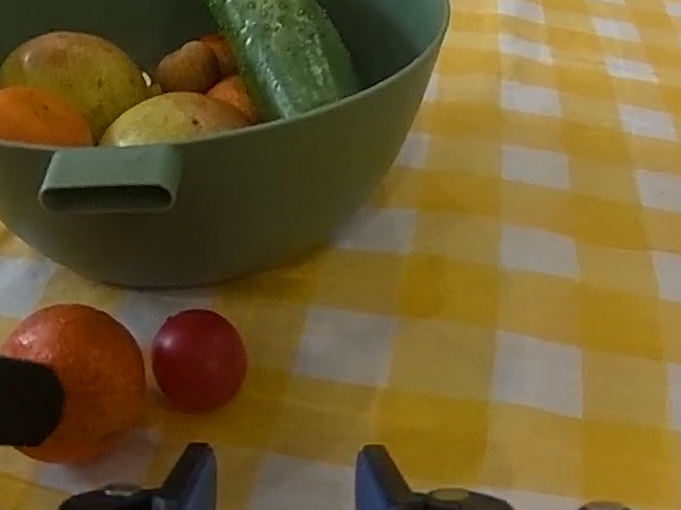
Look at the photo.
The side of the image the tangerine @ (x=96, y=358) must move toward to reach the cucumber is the right.
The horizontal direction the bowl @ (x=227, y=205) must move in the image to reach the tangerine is left.
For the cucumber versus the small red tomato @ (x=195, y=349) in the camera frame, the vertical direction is up.
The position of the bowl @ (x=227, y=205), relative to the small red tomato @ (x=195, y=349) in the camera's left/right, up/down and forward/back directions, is 10 millimeters to the right, 40 millimeters up and 11 millimeters back.
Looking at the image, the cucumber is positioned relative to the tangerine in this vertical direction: up.
